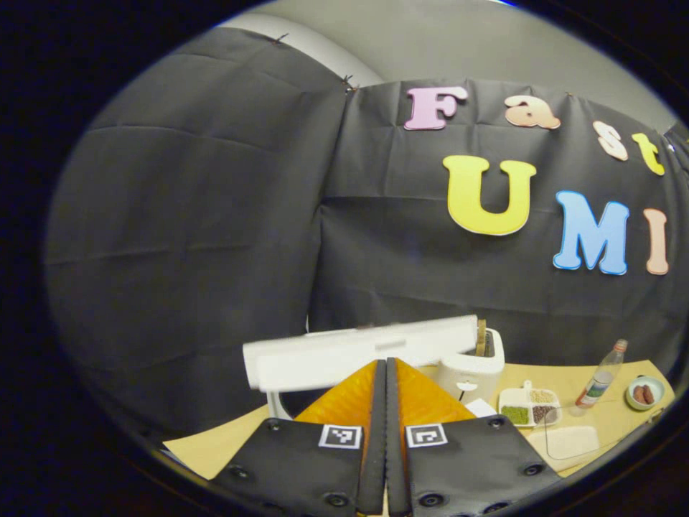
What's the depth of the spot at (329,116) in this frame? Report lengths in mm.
It's about 988 mm away.

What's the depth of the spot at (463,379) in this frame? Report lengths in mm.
It's about 297 mm away.

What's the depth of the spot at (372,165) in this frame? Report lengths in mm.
It's about 902 mm away.

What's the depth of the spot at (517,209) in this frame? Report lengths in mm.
It's about 609 mm away.

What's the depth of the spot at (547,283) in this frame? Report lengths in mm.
It's about 552 mm away.

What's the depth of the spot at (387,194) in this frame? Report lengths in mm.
It's about 859 mm away.

